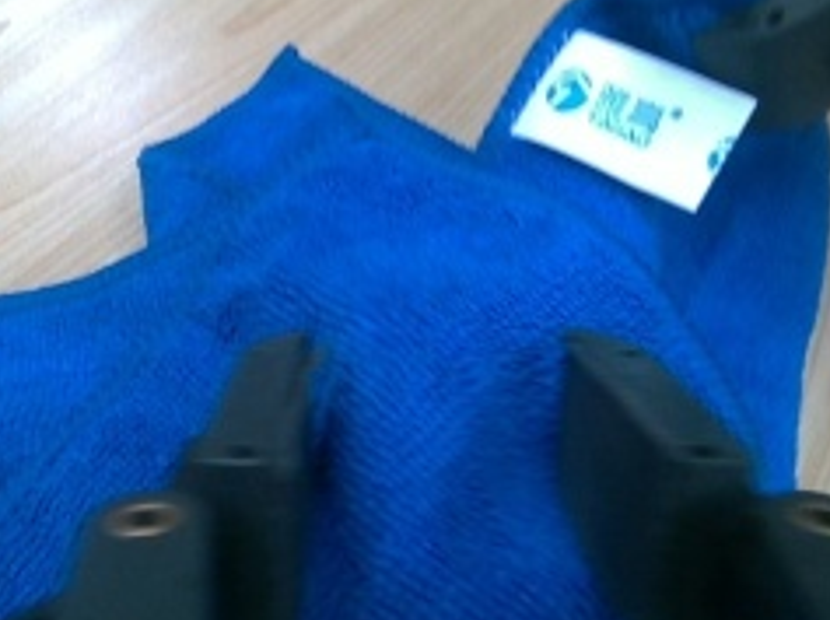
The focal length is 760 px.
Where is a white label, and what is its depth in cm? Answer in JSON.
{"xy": [635, 138], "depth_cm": 14.6}
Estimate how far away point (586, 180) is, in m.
0.15
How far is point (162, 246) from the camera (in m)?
0.17
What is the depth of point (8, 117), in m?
0.20
